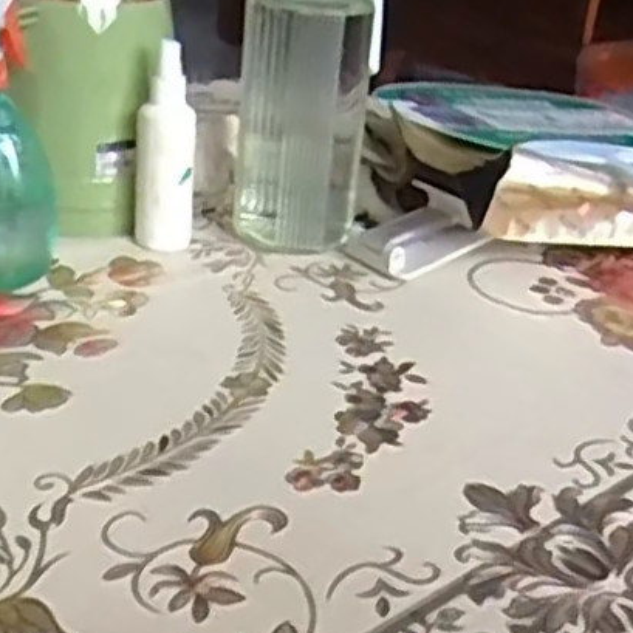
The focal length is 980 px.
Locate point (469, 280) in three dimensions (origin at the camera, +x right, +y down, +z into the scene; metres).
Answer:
(0.104, -0.024, 0.668)

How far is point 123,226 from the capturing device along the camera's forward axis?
2.219 ft

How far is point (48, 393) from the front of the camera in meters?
0.500

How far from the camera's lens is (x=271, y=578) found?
40.0 centimetres

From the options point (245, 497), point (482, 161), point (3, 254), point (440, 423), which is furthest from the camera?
point (482, 161)

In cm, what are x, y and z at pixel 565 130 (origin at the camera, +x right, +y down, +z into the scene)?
(19.0, -14.2, 74.9)

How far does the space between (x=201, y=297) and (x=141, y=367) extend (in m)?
0.094

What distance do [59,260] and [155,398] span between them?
6.91 inches

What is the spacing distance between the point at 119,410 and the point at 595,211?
0.371 m

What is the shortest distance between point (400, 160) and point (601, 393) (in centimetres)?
25.7

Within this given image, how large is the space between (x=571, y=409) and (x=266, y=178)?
0.937ft

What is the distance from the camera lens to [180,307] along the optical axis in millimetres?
596

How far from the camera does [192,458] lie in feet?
1.508

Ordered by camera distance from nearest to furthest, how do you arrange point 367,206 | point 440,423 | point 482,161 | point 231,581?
point 231,581 < point 440,423 < point 482,161 < point 367,206

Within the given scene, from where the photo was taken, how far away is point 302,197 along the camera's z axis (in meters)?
0.683

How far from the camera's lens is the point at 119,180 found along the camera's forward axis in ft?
2.183

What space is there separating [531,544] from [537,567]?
0.047 feet

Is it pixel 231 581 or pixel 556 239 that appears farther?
pixel 556 239

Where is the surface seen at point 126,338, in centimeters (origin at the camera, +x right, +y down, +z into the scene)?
(-10.7, 1.2, 55.5)

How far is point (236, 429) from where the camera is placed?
49.1 centimetres

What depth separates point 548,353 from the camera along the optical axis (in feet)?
1.928

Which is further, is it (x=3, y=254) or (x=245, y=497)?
(x=3, y=254)
